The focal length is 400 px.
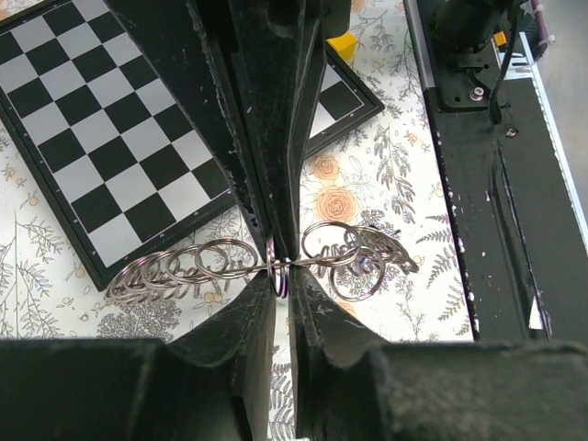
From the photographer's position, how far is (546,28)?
0.456m

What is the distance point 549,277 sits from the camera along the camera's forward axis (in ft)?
1.201

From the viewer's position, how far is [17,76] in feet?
1.281

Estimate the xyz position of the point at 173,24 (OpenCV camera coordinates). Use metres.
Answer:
(-0.027, -0.044, 0.088)

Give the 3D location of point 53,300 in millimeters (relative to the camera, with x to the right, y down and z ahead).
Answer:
(-213, 71, 343)

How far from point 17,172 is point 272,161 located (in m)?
0.381

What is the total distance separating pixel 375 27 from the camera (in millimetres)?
455

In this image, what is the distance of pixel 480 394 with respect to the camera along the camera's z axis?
1.21 inches

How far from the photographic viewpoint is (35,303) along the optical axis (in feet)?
1.119

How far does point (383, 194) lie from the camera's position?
0.389 metres

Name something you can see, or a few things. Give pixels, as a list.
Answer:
- keyring (197,262)

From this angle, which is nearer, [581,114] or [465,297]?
[465,297]

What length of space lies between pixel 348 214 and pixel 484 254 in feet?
0.434

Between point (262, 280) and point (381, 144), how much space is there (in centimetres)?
31.5

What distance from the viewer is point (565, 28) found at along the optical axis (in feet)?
1.520

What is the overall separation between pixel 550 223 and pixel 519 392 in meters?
0.421

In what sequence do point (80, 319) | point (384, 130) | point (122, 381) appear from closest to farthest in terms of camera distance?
point (122, 381) < point (80, 319) < point (384, 130)

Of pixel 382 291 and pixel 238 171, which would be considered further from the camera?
pixel 382 291
